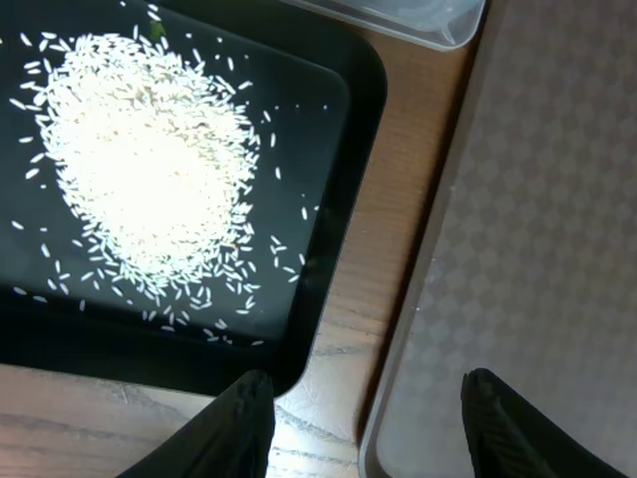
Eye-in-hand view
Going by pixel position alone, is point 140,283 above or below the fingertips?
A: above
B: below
A
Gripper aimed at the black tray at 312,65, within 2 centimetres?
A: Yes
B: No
B
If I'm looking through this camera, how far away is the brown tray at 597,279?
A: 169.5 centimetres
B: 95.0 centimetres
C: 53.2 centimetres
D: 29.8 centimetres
D
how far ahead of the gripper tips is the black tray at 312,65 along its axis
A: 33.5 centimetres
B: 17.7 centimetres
B
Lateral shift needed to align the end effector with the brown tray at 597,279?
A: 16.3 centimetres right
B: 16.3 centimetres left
A
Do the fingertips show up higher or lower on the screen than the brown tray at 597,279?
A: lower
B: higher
A
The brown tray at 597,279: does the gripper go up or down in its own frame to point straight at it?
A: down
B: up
A
